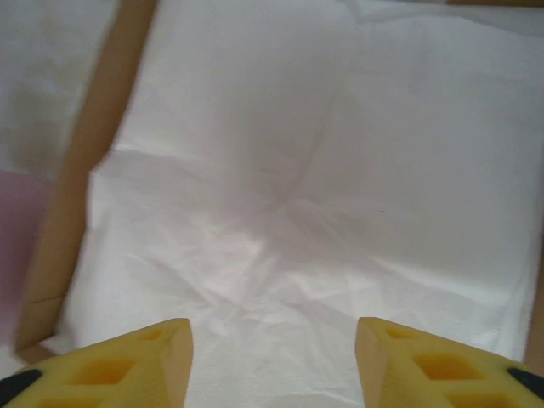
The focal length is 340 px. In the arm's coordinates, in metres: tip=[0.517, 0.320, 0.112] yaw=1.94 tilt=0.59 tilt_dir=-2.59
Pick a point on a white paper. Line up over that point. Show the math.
White paper: pixel (321, 165)
Spot straight below the gripper: (286, 308)
Error right in the picture ~ 0.016 m
Error up in the picture ~ 0.061 m
Picture right, in the arm's axes = (cos(yaw), sin(yaw)) = (cos(1.94), sin(1.94)) = (-0.361, 0.933)
Picture up, in the arm's axes = (-sin(yaw), cos(yaw)) = (-0.933, -0.361)
Move = error right * picture right + error up * picture up = 0.016 * (-0.361, 0.933) + 0.061 * (-0.933, -0.361) = (-0.063, -0.007) m
Goal = tip + move = (0.517, 0.320) + (-0.063, -0.007) = (0.454, 0.313) m
Length of the move = sqrt((-0.063)**2 + (-0.007)**2) = 0.063 m
Lined up before moving (within 0.02 m)? 0.063 >= 0.02, so no
